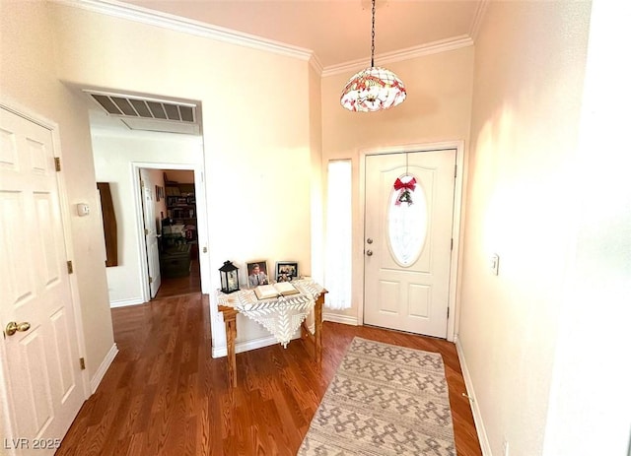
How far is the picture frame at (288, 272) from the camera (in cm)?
255.9
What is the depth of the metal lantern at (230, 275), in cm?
227.9
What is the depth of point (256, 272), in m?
2.432
